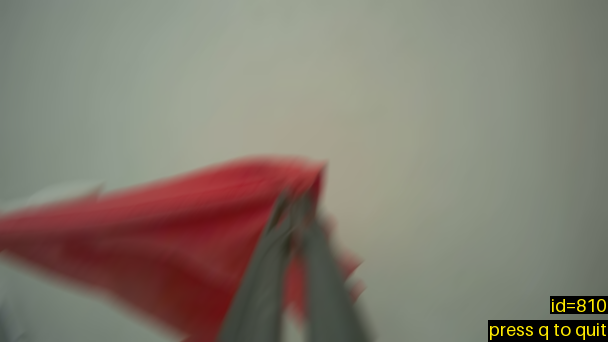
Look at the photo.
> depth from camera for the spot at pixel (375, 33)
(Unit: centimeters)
approx. 40.7 cm
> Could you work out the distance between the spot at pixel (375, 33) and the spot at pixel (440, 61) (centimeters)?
approx. 12.1 cm
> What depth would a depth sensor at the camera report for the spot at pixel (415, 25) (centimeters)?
approx. 39.5 cm
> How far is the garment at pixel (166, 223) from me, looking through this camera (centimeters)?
approx. 13.1 cm
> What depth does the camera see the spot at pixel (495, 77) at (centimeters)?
approx. 38.1 cm
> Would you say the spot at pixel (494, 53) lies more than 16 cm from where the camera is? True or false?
true
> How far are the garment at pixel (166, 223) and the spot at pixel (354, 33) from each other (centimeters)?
approx. 42.8 cm
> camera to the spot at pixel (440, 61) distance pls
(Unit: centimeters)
approx. 39.2 cm
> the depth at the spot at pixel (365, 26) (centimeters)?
approx. 41.0 cm
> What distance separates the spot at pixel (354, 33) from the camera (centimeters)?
approx. 41.3 cm
